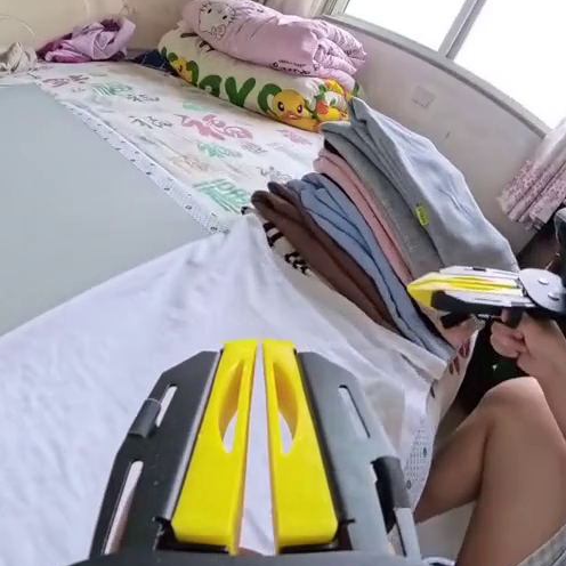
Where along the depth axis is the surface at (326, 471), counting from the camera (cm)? 6.7
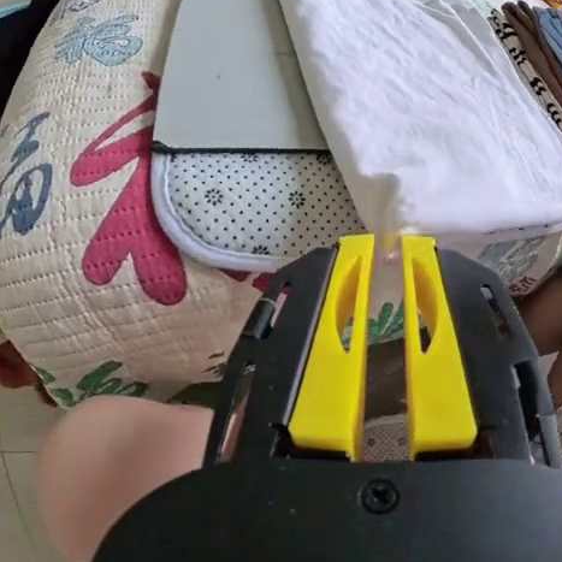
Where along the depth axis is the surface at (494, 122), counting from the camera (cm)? 27.7
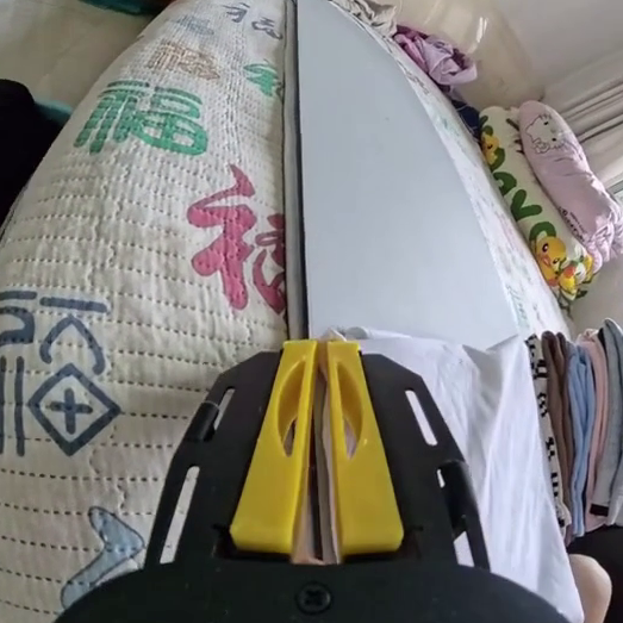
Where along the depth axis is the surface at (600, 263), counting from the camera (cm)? 127.9
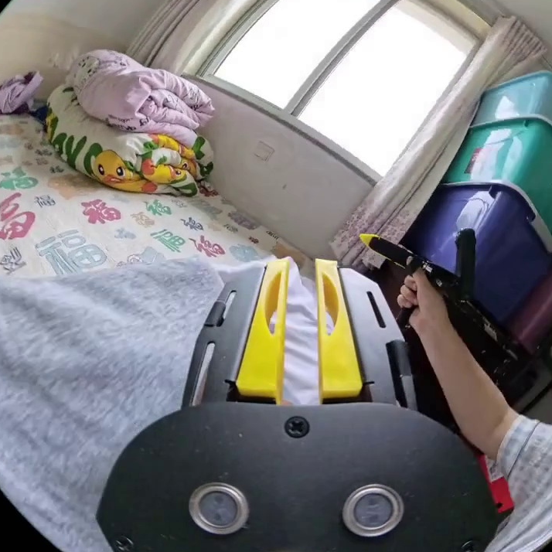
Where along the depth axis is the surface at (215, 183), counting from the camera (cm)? 121.8
